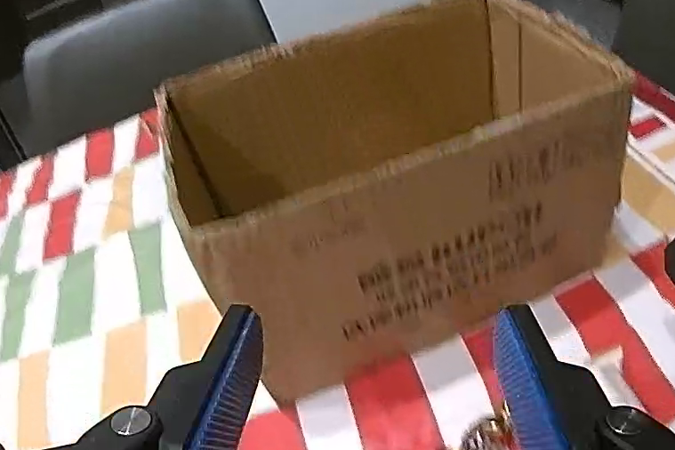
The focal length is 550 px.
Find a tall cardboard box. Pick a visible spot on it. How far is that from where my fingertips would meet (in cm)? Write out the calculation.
Where the fingertips would meet: at (376, 320), depth ≈ 13.1 cm
Tall cardboard box: at (386, 180), depth ≈ 22.5 cm
Forward = object depth - fingertip depth = 22.5 - 13.1 = 9.4 cm
Right of the fingertips ≈ 0.4 cm
Down from the fingertips ≈ -3.4 cm
Straight-line distance = √(forward² + right² + down²) = √(9.4² + 0.4² + (-3.4)²) = 10.0 cm
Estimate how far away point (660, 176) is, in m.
0.40
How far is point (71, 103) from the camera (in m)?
0.69
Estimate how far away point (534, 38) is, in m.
0.33
